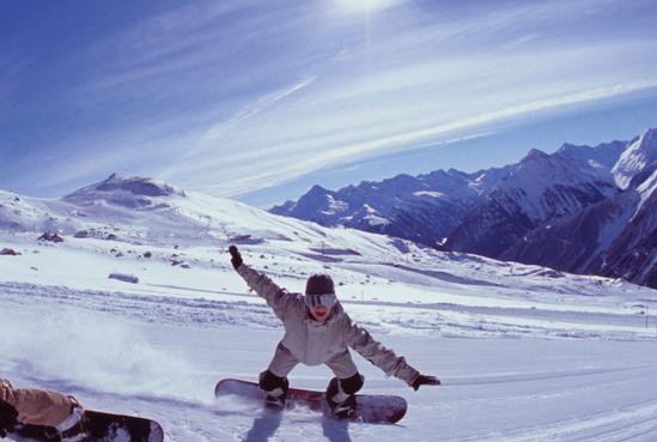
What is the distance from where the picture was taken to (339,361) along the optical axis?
5.07m

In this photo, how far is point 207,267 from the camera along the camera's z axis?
150ft

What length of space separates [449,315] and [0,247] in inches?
1678

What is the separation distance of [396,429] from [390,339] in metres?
5.54

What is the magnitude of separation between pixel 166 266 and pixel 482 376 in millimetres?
35553

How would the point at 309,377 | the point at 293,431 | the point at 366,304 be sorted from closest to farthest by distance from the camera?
the point at 293,431 < the point at 309,377 < the point at 366,304

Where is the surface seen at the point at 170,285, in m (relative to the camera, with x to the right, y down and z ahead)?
(-6.78, 2.79, 23.99)

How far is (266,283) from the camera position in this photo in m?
5.20

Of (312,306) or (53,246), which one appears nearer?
(312,306)

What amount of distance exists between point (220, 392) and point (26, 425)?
1.82 m

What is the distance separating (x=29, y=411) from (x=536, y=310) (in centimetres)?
2919

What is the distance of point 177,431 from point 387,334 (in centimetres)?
715

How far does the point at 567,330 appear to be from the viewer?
16.1 metres

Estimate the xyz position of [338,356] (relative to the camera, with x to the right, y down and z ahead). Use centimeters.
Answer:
(7, 119, 505)

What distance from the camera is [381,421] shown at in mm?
4876

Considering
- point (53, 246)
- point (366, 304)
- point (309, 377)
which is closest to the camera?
point (309, 377)

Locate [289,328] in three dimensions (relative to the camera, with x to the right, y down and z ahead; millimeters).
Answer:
(-360, 949, 5023)

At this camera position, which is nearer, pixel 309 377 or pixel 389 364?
pixel 389 364

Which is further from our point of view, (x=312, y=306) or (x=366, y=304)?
(x=366, y=304)

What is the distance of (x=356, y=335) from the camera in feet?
16.4

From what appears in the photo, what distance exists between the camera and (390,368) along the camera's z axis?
4.99 meters

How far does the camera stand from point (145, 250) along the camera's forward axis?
60.7 m

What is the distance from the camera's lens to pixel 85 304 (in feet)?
36.1
